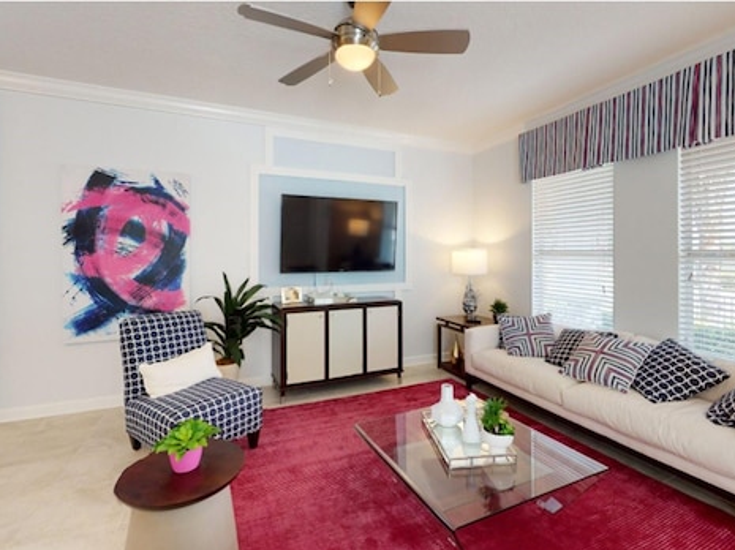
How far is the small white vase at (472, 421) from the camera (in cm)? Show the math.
Edge pixels: (471, 393), (471, 444)
Physical span ≈ 26.8 cm
Span in the image = 444 − 393 = 51 px
Focal length ≈ 400 px
Distance = focal length × physical span ÷ span in the image = 400 × 26.8 ÷ 51 = 210.2 cm
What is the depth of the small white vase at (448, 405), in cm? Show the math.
Edge pixels: (446, 382), (446, 427)
Physical span ≈ 24.7 cm
Span in the image = 427 − 382 = 45 px
Distance = focal length × physical span ÷ span in the image = 400 × 24.7 ÷ 45 = 219.6 cm
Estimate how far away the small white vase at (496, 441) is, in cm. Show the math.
Edge pixels: (482, 435), (513, 441)
Physical span ≈ 15.9 cm
Span in the image = √((513 − 482)² + (441 − 435)²) = 32 px
Distance = focal length × physical span ÷ span in the image = 400 × 15.9 ÷ 32 = 198.8 cm
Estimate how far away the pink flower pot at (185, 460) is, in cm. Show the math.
Edge pixels: (169, 463), (202, 455)
Physical span ≈ 14.5 cm
Span in the image = √((202 − 169)² + (463 − 455)²) = 34 px
Distance = focal length × physical span ÷ span in the image = 400 × 14.5 ÷ 34 = 170.6 cm
